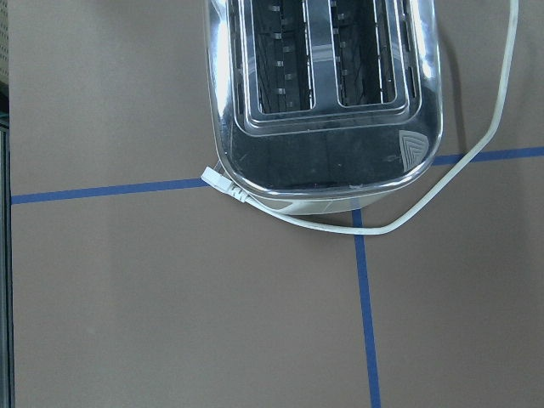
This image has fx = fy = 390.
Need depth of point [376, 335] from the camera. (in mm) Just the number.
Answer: 415
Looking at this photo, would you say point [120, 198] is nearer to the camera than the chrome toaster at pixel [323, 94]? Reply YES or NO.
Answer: NO
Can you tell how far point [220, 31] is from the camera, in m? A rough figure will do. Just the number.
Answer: 0.27
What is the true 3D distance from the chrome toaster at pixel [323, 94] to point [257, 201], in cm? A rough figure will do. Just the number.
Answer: 18
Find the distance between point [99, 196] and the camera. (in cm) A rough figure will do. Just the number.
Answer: 45
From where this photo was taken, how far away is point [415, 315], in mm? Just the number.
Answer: 414
